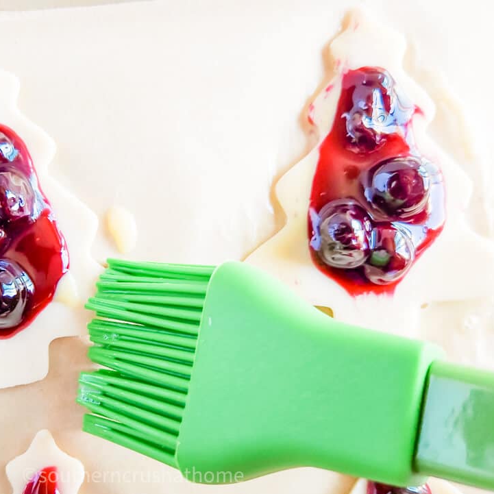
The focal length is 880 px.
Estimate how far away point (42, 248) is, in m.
0.221
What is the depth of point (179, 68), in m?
0.227
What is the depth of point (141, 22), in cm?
22.7
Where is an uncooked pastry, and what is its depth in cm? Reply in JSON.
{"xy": [72, 216], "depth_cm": 22.4}
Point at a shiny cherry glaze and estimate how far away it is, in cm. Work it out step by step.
Location: (371, 189)
Edges: (371, 290), (375, 67)
Apparent span = sqrt((375 - 371)^2 + (290 - 67)^2) = 223 px
Actual span ≈ 5.5 cm
Distance from the camera = focal length * actual span / apparent span = 880 * 5.5 / 223 = 21.7 cm
